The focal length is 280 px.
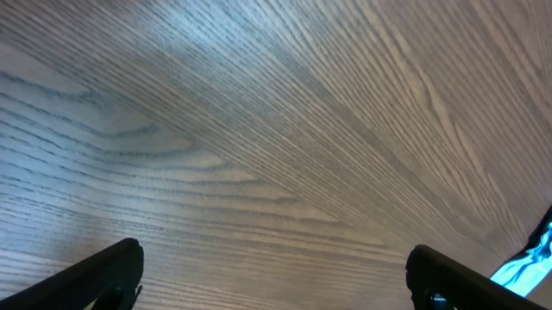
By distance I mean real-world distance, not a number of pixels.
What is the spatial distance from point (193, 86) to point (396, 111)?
18.7 cm

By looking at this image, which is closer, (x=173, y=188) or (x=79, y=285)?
(x=79, y=285)

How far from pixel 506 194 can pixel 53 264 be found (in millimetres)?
586

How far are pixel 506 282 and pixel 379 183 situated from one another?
588 mm

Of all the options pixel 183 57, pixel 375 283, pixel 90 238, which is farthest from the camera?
pixel 375 283

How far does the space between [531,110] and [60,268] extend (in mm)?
537

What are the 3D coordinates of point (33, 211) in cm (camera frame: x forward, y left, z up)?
(17.6, 15.5, -3.5)

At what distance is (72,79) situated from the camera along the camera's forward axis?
0.154 m

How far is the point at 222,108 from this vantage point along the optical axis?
196mm

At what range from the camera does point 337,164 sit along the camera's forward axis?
10.42 inches

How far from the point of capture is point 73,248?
0.197 metres

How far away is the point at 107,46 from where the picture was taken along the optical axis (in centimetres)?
15.4

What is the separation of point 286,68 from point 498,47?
0.241 metres

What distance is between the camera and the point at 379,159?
0.936 ft

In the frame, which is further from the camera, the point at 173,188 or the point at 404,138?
the point at 404,138

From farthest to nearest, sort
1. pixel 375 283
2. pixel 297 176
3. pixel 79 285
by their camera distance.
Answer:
pixel 375 283
pixel 297 176
pixel 79 285

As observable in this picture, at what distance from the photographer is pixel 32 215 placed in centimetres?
17.7

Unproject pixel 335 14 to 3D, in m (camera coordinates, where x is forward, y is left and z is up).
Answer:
(0.198, -0.042, 0.101)

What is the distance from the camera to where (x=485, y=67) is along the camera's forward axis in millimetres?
289

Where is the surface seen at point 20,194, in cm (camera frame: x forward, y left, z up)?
(16.8, 15.6, -2.3)

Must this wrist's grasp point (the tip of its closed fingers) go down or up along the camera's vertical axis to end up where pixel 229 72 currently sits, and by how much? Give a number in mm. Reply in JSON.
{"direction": "up", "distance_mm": 89}

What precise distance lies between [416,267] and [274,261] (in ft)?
0.717

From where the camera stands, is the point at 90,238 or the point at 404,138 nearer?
the point at 90,238

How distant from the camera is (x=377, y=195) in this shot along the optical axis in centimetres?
31.1

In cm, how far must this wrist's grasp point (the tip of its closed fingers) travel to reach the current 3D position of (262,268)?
20.9

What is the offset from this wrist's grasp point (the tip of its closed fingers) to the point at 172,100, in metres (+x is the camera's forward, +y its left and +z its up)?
(0.085, 0.067, 0.069)

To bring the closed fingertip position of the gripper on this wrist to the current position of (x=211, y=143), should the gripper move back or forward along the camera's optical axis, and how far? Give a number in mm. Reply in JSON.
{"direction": "forward", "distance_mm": 109}
